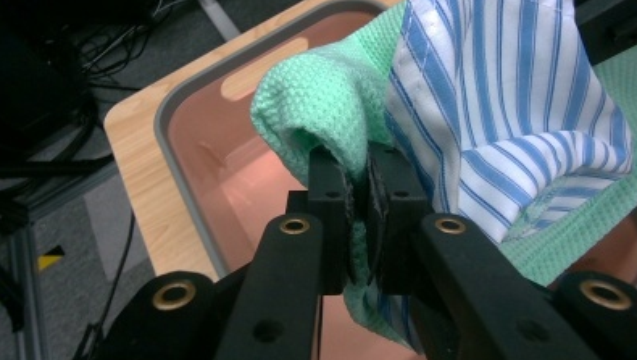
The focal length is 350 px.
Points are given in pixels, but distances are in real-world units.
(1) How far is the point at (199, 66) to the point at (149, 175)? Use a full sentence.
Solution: The vector from the point at (199, 66) to the point at (149, 175) has a length of 14.4 centimeters.
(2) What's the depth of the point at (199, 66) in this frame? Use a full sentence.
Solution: The camera sees the point at (199, 66) at a depth of 41.0 centimeters.
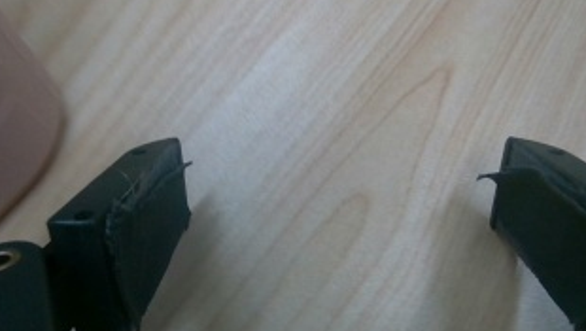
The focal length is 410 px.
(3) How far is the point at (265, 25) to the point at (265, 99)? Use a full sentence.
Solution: The vector from the point at (265, 25) to the point at (265, 99) has a length of 2.8 centimeters.
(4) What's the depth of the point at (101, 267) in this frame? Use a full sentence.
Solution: The camera sees the point at (101, 267) at a depth of 6.4 centimeters.
